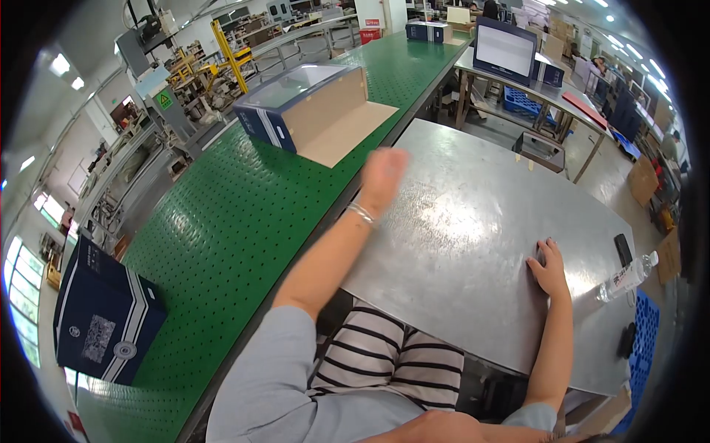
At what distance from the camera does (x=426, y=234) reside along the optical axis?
0.488 meters

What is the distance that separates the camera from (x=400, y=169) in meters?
0.389

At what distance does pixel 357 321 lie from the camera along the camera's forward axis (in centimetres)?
50.6

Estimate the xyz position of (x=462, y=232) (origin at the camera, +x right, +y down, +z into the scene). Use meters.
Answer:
(0.255, 0.014, 0.474)

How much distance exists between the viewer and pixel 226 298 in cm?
46.9

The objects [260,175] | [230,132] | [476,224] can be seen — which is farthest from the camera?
[230,132]

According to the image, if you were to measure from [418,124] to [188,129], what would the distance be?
1.856 m

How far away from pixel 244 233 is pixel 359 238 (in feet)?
1.132

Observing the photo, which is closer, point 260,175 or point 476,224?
point 476,224

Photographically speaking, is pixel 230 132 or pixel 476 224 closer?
pixel 476 224

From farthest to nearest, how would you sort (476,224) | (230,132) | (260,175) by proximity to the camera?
(230,132) → (260,175) → (476,224)

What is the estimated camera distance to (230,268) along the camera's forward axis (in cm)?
51.2

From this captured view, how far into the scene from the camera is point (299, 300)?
14.94 inches

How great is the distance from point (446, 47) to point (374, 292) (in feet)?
7.082

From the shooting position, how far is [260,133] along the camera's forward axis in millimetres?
759

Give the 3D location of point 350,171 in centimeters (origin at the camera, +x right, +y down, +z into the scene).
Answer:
(0.1, -15.2, 61.6)

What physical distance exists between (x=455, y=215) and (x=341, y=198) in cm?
28.3

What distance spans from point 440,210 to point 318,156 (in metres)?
0.389

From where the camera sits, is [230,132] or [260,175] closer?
[260,175]

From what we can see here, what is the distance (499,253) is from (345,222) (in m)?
0.356

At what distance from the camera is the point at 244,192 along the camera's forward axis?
2.133 ft

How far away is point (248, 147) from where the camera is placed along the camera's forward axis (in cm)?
79.6

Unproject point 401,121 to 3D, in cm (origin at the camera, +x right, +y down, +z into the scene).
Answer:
(17.6, -36.6, 71.8)
